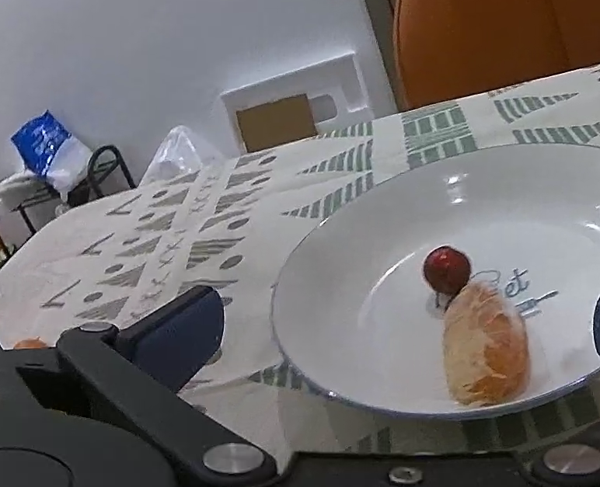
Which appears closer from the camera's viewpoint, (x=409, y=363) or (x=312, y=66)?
(x=409, y=363)

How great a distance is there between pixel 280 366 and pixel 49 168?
184.8 cm

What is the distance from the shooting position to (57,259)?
0.565 meters

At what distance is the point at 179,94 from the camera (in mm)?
1889

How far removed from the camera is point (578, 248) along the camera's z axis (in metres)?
0.281

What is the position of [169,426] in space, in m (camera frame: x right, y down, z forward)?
(-0.017, 0.023, 0.069)

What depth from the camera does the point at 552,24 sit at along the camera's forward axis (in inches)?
28.10

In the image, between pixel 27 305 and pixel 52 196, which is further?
pixel 52 196

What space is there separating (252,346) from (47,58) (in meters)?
1.952

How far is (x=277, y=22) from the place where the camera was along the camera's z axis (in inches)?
67.08

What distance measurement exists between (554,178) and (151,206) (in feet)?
1.352

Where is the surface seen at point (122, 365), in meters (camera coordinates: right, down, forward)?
(-0.027, 0.019, 0.084)

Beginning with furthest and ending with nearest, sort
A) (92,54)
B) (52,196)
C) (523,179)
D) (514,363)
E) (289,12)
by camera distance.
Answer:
(52,196)
(92,54)
(289,12)
(523,179)
(514,363)

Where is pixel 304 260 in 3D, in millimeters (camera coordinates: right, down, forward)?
(2, 9, 324)

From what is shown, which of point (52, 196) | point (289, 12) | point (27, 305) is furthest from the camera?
point (52, 196)

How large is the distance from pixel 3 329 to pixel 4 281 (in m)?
0.127

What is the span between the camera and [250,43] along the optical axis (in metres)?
1.755

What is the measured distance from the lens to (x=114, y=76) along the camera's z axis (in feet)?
6.228

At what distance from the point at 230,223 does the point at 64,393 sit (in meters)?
0.382

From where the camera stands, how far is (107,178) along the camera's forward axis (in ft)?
6.683

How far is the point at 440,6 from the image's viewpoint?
69.2cm

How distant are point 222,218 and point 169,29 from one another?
4.930 feet

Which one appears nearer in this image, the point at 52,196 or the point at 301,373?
the point at 301,373
